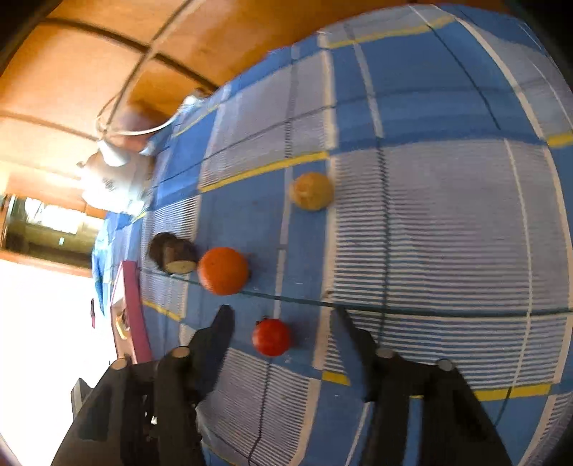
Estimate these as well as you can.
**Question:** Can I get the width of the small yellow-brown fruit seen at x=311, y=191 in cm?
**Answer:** 2.8cm.

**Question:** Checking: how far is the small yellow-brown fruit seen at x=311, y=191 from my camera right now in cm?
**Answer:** 13.4cm.

